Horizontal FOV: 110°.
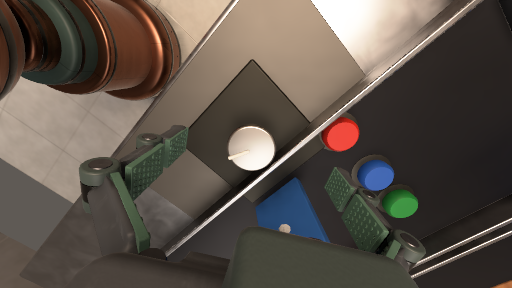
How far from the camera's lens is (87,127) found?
4.141 ft

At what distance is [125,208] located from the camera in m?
0.07

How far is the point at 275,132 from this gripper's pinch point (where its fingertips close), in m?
0.13

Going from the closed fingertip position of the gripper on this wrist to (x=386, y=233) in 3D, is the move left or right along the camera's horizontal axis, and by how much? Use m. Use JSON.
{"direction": "right", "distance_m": 0.071}

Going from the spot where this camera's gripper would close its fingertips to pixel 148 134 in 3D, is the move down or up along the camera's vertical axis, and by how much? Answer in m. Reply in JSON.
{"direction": "up", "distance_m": 0.021}

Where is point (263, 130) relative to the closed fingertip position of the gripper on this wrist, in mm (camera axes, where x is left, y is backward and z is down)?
(-7, -91, -33)

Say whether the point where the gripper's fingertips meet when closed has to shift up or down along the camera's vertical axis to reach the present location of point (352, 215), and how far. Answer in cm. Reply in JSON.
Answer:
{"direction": "down", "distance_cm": 3.8}

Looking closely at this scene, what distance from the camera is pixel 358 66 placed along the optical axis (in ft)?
0.84

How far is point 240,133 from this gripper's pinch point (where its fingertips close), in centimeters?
10.1

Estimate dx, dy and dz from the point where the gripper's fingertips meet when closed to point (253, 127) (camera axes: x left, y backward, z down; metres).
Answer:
(0.007, -0.090, -0.038)

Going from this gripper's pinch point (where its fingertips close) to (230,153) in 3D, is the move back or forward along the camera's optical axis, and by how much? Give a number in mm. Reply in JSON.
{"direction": "forward", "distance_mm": 106}

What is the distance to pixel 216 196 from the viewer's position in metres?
0.35

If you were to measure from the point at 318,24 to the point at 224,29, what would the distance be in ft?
0.41

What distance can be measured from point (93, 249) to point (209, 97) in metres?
0.47

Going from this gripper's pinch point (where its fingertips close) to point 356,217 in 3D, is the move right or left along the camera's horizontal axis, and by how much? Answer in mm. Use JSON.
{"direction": "right", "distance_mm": 67}

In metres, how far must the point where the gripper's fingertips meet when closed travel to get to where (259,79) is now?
0.14

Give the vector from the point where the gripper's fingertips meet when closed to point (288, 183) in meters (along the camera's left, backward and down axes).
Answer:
(-0.054, -0.150, 0.056)

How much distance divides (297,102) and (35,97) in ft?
5.85

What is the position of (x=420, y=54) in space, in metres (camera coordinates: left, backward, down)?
(-0.221, -0.245, -0.121)

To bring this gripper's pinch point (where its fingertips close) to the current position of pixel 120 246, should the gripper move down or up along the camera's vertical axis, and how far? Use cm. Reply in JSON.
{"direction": "down", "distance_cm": 2.2}
